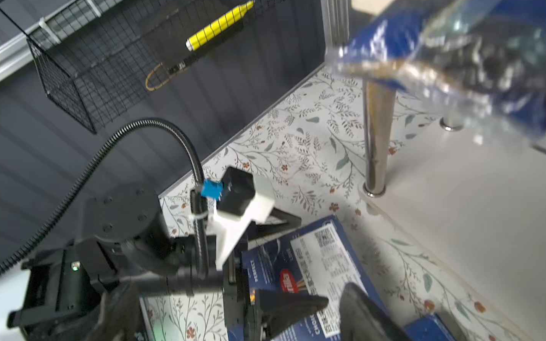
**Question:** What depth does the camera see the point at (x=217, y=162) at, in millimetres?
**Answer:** That's 611 mm.

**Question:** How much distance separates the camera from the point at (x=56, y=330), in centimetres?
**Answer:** It's about 21.0 cm away.

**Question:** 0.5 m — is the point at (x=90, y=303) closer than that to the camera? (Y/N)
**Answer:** Y

